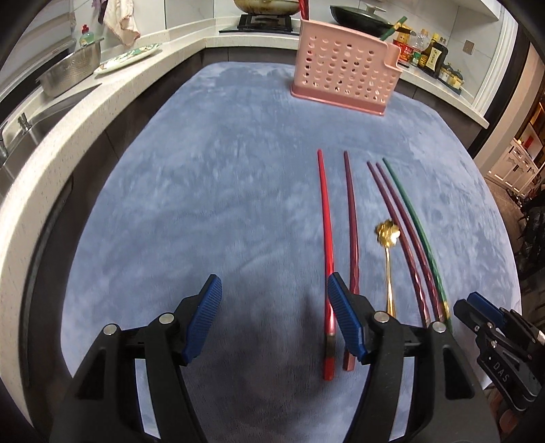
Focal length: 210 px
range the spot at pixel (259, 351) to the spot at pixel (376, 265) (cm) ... 12.6
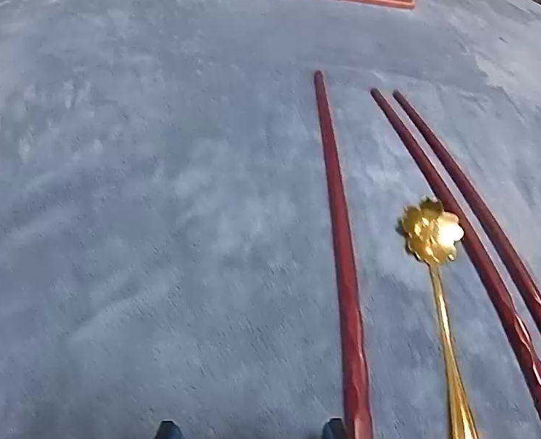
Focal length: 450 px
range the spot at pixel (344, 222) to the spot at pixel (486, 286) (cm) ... 6.5
